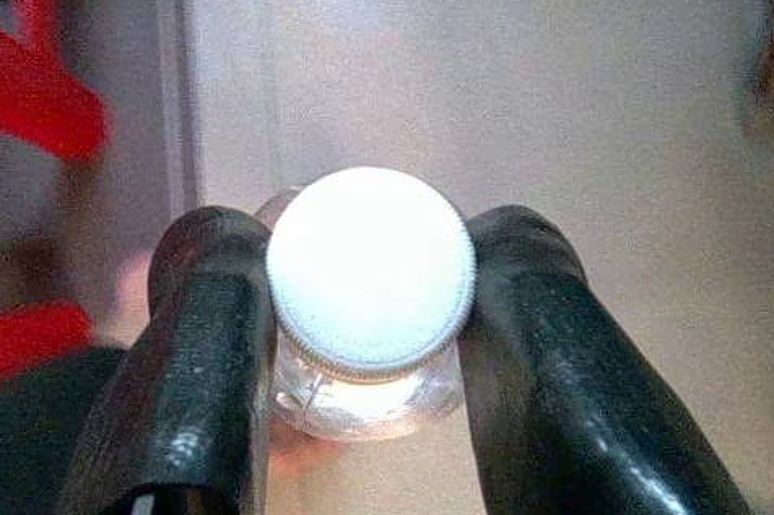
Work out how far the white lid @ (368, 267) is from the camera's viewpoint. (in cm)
8.6 centimetres

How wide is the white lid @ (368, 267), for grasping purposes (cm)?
2.7 centimetres

